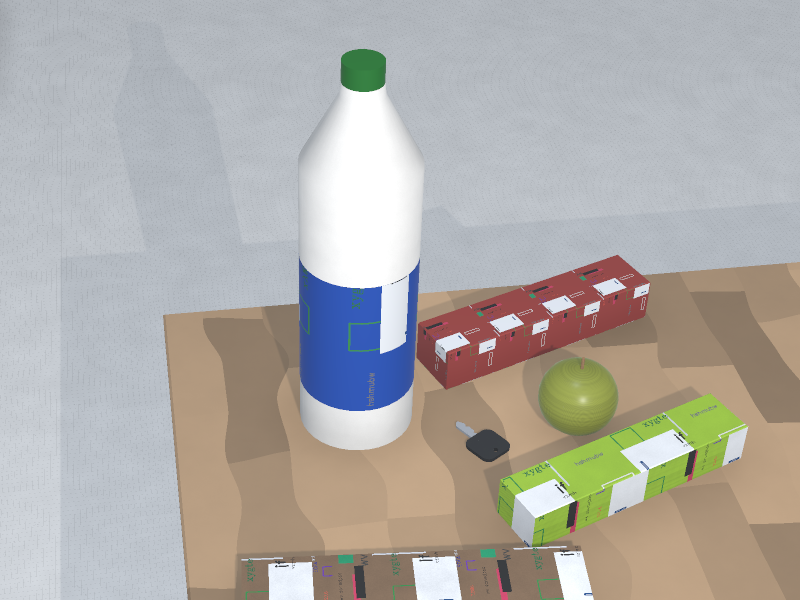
Estimate the distance from the camera to the bottle seen at 359,263.

Roughly 102.5cm

Guess how far the key seen at 484,443 is from the lens.

Roughly 113.9cm

Along the viewing direction, how far away is the box seen at 620,470?

Roughly 107.5cm

